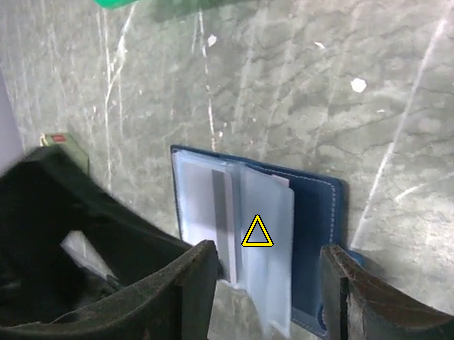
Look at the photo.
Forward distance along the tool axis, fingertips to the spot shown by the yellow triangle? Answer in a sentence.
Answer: Along where the gripper points, the separation between its tips and the spot shown by the yellow triangle is 5.8 centimetres.
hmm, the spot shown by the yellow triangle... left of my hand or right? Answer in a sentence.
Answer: Horizontally, the spot shown by the yellow triangle is offset from the gripper to the left.
